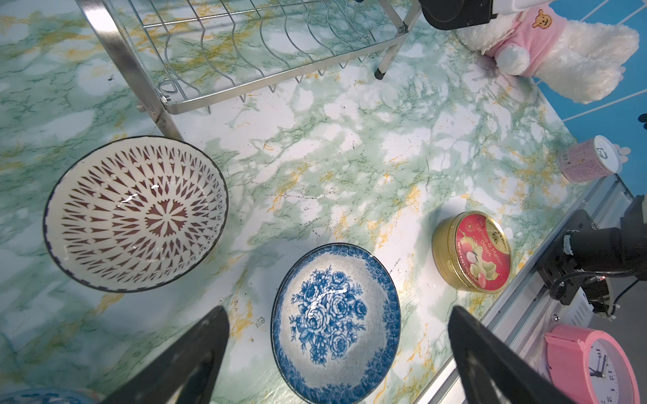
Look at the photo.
(1) Suppose someone pokes the brown starburst bowl at pixel (138, 204) so it slides right in the picture; does it go away from the centre or toward the centre of the frame?
Solution: toward the centre
(2) Would lifting the rack at pixel (194, 54) straight up in the picture leave it on the left side of the image?
Solution: yes
